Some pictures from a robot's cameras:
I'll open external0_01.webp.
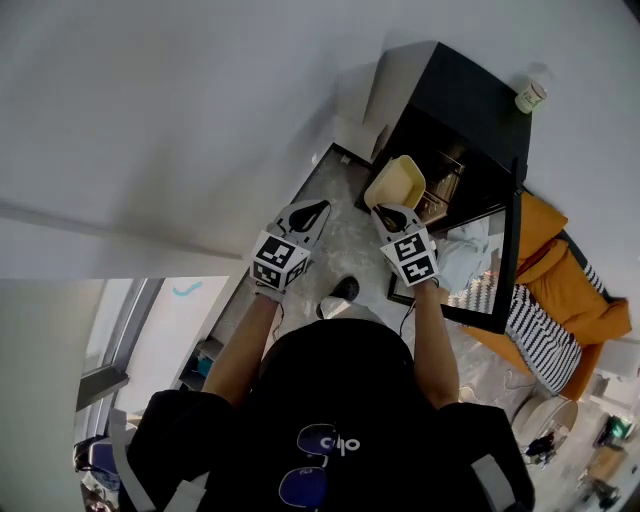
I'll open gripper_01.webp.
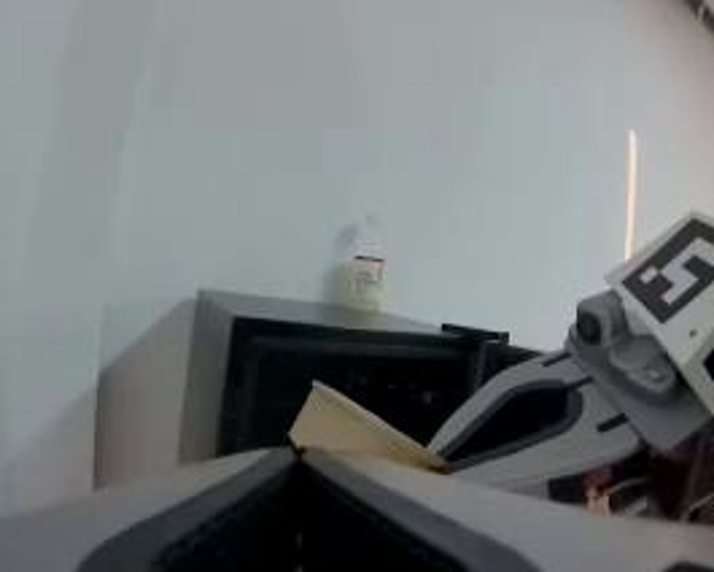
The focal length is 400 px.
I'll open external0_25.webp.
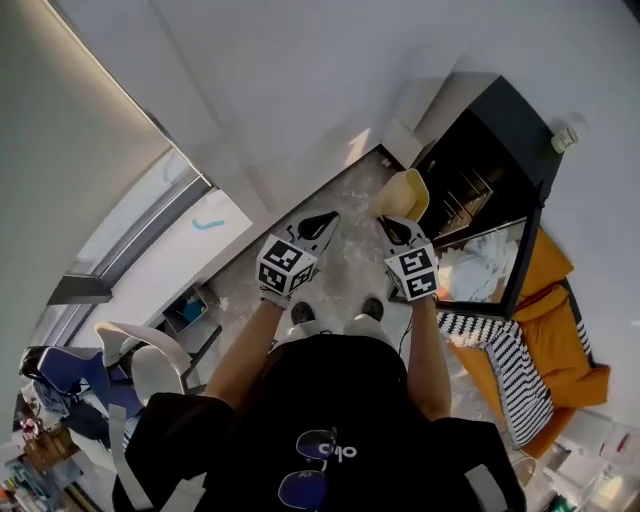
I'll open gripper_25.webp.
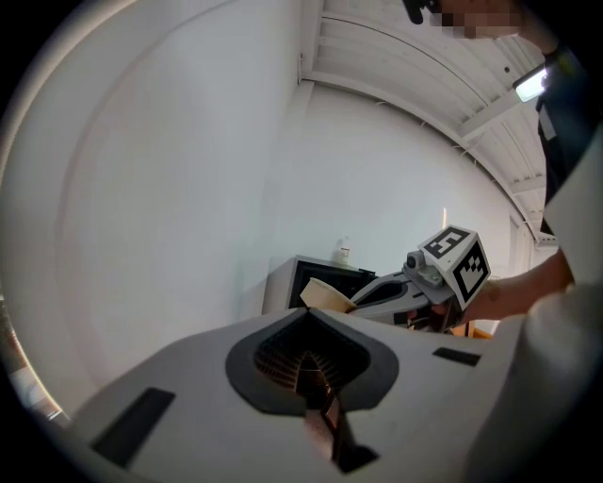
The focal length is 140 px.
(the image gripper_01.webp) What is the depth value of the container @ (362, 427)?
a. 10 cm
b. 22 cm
b

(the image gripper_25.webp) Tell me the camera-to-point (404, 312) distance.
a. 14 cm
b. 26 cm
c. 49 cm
a

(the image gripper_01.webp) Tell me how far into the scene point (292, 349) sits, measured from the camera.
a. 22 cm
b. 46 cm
b

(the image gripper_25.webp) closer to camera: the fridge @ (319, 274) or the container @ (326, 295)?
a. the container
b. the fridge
a

